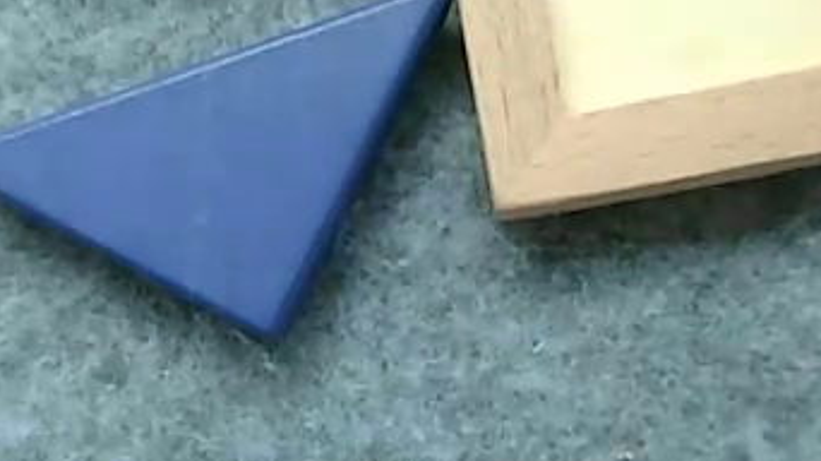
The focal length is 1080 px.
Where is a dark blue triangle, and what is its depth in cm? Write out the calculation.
Position in the image: (212, 176)
Endpoints: (192, 67), (284, 330)
Span in pixels = √((284 - 192)² + (330 - 67)²) = 279 px
True span ≈ 3.3 cm
Distance from the camera = focal length × true span / span in pixels = 1080 × 3.3 / 279 = 12.8 cm
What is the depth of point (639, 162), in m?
0.12
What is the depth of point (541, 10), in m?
0.13
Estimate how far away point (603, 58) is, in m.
0.13
